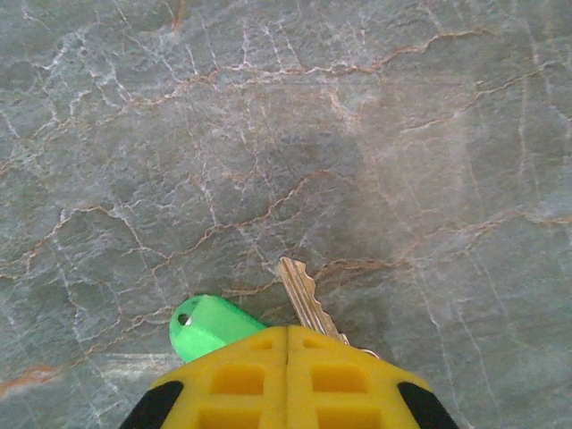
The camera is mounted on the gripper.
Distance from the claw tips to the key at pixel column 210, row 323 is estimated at 0.9 in.
